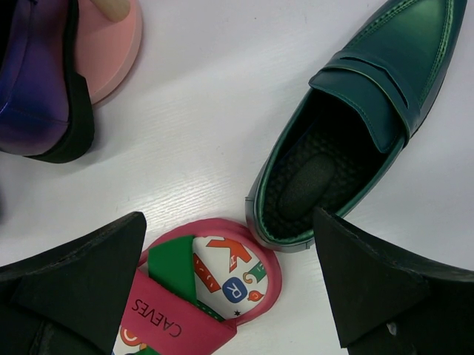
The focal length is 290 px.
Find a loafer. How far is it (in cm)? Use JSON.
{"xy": [366, 103], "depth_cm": 20.5}
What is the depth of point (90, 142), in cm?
30.7
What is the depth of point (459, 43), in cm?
28.5
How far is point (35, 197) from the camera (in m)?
0.338
